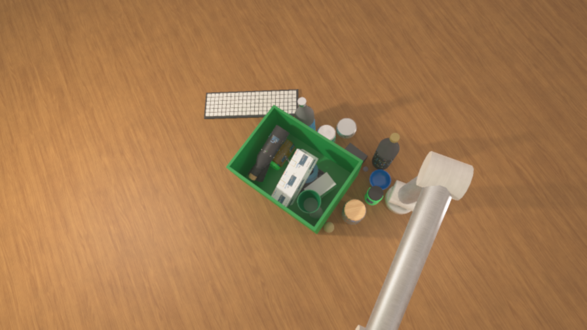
Which is closer to where the photo was taken from, the can at pixel x=346, y=128 or the box at pixel x=294, y=177?
the box
Tell me which of point x=67, y=238 and the jar at pixel x=373, y=195 sits nearer to the lens.
the jar at pixel x=373, y=195
Say which is nearer to the lens: point x=121, y=154 or point x=384, y=161.
point x=384, y=161
distance from camera to the bowl at pixel x=380, y=179? No need to be exact.
about 1.3 m
From the camera, how far is point x=318, y=164? No need to be exact.
about 1.4 m
Work out how far point x=361, y=239 is from the camera's viewpoint. No need to be exact.
about 1.3 m
how far away is the bowl at pixel x=380, y=179 from the box at pixel x=294, y=177
No need to be exact.
about 0.4 m
Say the depth of point x=369, y=200. No need to be exact.
about 1.2 m
